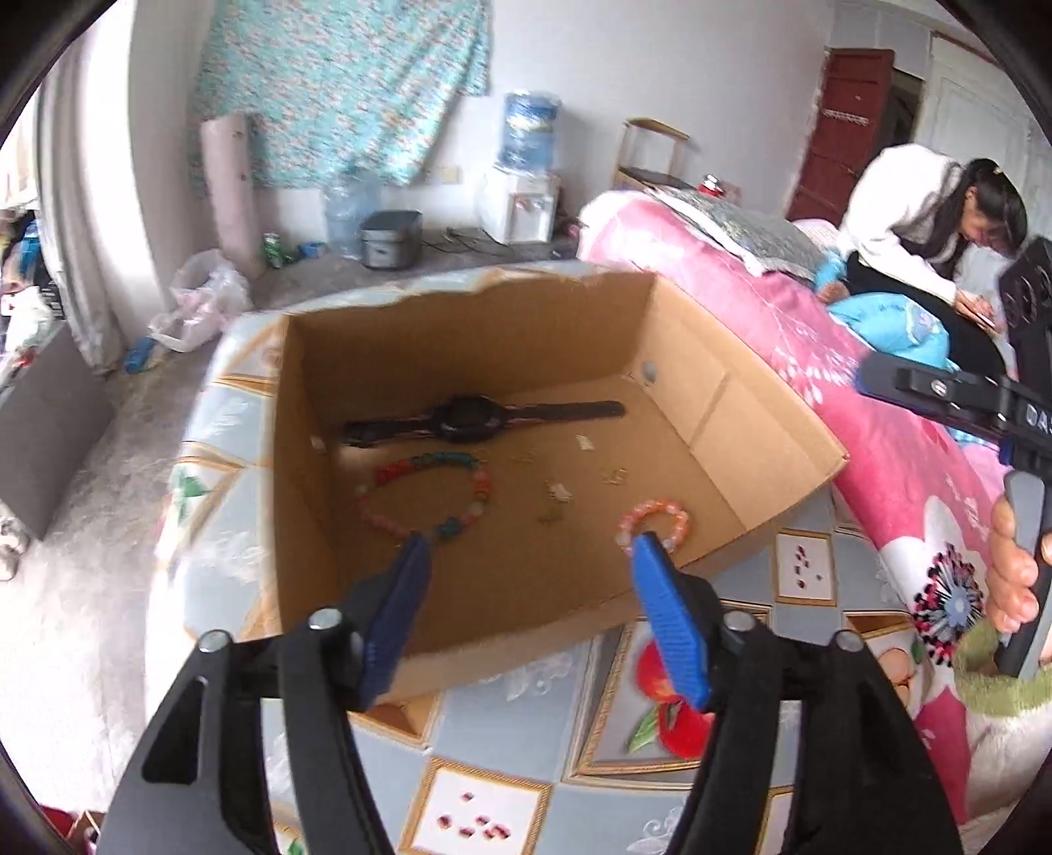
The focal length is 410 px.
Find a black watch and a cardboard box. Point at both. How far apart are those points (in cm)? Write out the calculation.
Black watch: pixel (465, 417), depth: about 31.1 cm
Cardboard box: pixel (714, 435), depth: about 30.3 cm
Offset across the image: about 19.9 cm
Depth offset = 31.1 - 30.3 = 0.8 cm
Total distance = sqrt(offset across the image^2 + depth offset^2) = sqrt(19.9^2 + 0.8^2) = 19.9 cm
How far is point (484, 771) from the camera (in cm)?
16.5
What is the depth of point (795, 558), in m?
0.268
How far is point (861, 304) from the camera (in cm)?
60.0
